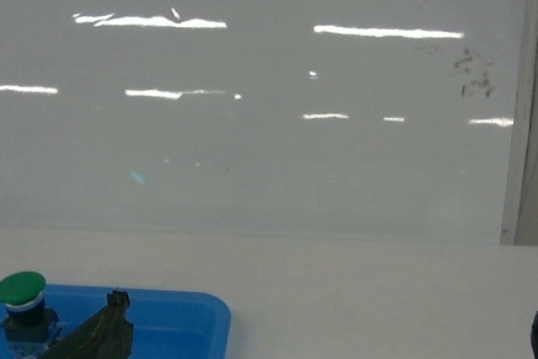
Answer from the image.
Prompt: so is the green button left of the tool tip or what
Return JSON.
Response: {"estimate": true}

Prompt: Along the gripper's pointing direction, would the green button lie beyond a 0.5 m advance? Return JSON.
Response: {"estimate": false}

